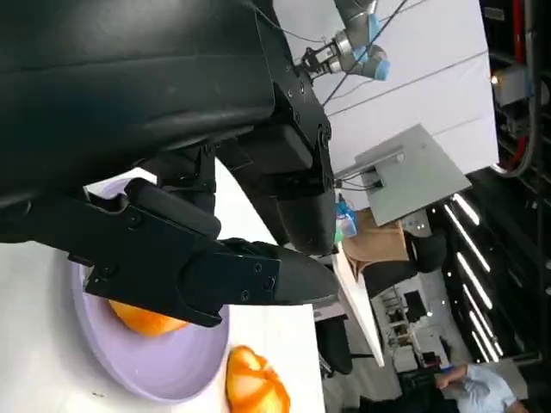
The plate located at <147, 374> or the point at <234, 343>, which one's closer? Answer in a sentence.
Of the two, the point at <234, 343> and the plate located at <147, 374>, the one nearest the camera is the plate located at <147, 374>.

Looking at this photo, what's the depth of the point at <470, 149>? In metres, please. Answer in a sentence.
The depth of the point at <470, 149> is 2.269 metres.

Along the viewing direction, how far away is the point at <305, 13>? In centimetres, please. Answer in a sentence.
The point at <305, 13> has a depth from the camera of 193.1 centimetres.

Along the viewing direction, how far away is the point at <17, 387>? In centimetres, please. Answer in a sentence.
The distance from the camera to the point at <17, 387> is 18.6 centimetres.

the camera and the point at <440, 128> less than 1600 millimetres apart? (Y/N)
N.

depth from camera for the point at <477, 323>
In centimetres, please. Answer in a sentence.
The distance between the lens and the point at <477, 323> is 474.8 centimetres.

